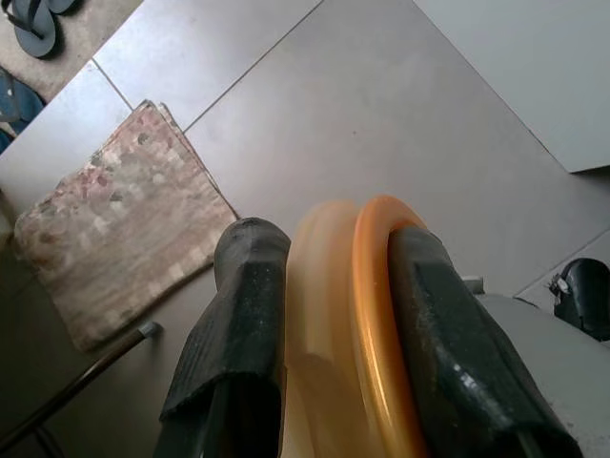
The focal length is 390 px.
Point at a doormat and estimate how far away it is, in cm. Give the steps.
Location: (130, 224)
Opposite edges: (79, 169), (167, 291)
Size in the image = sqrt((167 - 79)**2 + (291 - 169)**2) = 150 px
Real size ~ 30.3 cm
Distance = focal length * real size / size in the image = 390 * 30.3 / 150 = 78.8 cm
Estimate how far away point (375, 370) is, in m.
0.061
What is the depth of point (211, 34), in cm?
71.5
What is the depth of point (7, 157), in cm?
80.1
